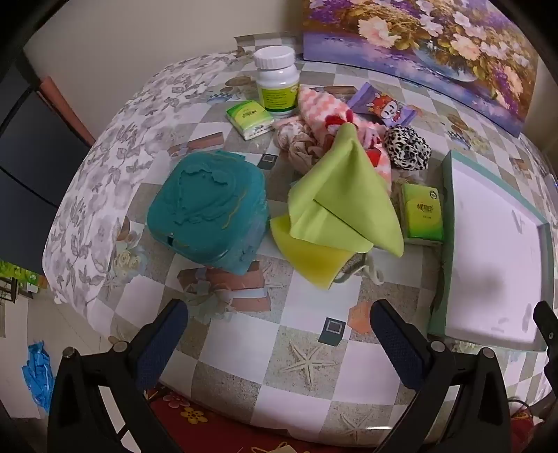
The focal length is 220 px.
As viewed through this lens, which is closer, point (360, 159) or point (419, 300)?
point (360, 159)

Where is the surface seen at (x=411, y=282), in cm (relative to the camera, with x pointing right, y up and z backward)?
(13.3, -4.3, -18.2)

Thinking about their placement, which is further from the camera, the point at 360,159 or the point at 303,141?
the point at 303,141

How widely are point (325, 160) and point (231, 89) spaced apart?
0.318 m

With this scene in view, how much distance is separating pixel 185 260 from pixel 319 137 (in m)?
0.198

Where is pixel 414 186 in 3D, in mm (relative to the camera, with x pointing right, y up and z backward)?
(145, 56, -189)

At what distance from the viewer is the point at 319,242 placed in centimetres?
16.6

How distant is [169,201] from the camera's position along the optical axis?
0.462 feet

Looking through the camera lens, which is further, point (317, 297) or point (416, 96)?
point (416, 96)

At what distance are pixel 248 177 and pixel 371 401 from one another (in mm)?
227

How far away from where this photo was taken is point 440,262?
0.181 meters

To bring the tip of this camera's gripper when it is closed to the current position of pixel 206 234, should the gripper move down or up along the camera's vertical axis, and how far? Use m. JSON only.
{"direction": "up", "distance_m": 0.038}

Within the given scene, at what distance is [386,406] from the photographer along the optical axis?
0.142 meters

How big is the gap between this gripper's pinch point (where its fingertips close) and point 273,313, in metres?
0.068

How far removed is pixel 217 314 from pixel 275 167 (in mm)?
174

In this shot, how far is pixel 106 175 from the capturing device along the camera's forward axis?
0.294m

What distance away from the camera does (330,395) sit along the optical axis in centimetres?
15.6

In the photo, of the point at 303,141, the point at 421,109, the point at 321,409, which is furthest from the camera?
the point at 421,109

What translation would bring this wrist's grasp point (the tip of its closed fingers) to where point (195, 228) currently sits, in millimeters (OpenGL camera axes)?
(-54, 42, -2)

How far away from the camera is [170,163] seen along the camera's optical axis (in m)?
0.271

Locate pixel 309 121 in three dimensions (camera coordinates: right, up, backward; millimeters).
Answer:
(36, 134, -214)

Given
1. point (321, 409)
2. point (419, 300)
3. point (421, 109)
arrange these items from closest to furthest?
point (321, 409)
point (419, 300)
point (421, 109)

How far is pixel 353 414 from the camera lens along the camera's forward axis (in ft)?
0.475

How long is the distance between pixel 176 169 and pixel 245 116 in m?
0.152

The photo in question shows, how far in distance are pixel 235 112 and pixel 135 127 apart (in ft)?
0.854

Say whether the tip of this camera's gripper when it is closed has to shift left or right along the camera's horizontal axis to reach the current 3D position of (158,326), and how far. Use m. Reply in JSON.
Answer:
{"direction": "left", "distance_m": 0.050}

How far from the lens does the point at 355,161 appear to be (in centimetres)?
12.9
